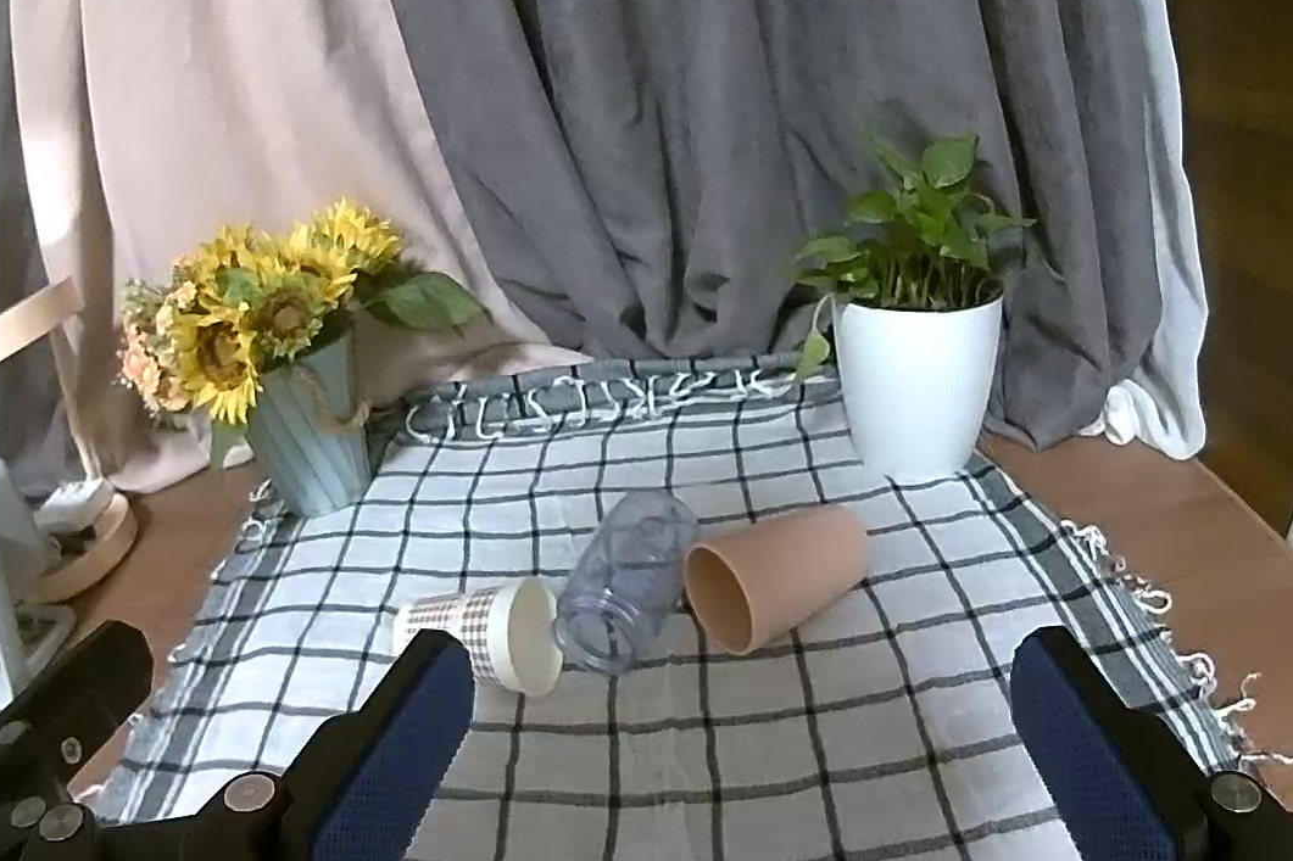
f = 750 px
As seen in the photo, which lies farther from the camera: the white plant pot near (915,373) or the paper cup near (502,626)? white plant pot
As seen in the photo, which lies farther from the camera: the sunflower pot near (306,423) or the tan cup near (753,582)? sunflower pot
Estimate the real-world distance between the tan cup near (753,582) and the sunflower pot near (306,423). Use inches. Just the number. 17.2
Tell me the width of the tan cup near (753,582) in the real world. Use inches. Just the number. 2.7
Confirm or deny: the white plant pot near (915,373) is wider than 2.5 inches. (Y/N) Y
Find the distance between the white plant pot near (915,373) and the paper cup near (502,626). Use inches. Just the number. 13.9
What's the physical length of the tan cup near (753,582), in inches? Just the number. 4.8
